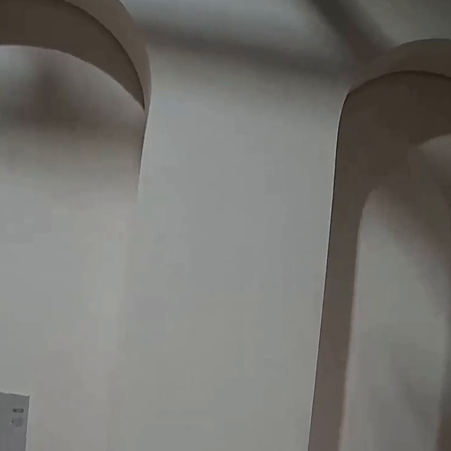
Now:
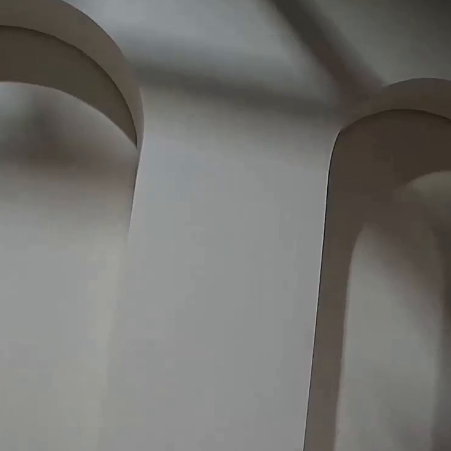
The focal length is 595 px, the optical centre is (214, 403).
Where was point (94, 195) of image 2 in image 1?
[102, 158]
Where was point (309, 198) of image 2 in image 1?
[318, 159]
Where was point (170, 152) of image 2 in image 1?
[179, 113]
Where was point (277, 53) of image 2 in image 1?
[286, 12]
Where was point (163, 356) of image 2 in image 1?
[172, 317]
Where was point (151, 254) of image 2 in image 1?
[159, 215]
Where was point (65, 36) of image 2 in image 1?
out of view
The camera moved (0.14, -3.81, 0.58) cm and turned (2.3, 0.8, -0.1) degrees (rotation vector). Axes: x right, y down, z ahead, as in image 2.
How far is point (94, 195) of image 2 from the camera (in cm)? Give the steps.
In image 1: (102, 158)
Lens distortion: too large to triangulate
Estimated depth ≈ 165.8 cm
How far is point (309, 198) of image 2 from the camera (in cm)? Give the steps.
In image 1: (318, 159)
Lens distortion: too large to triangulate
Estimated depth ≈ 157.9 cm
